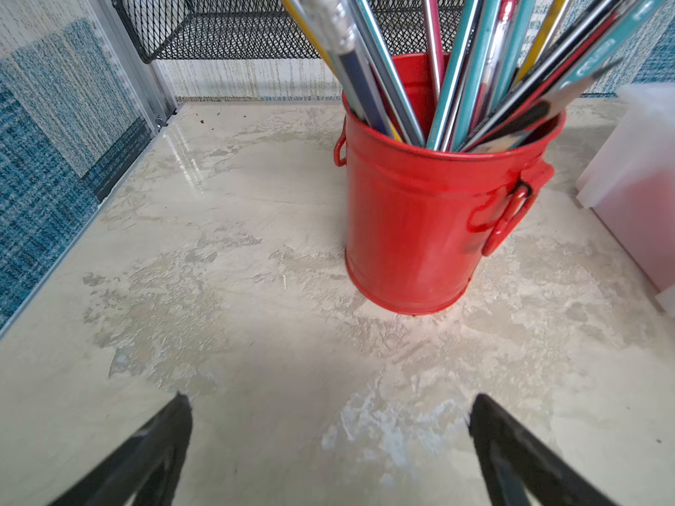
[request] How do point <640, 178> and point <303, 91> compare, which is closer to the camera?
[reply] point <640, 178>
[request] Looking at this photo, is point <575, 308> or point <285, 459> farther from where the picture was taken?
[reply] point <575, 308>
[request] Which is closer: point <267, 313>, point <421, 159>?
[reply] point <421, 159>
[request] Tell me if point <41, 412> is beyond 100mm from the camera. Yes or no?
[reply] yes
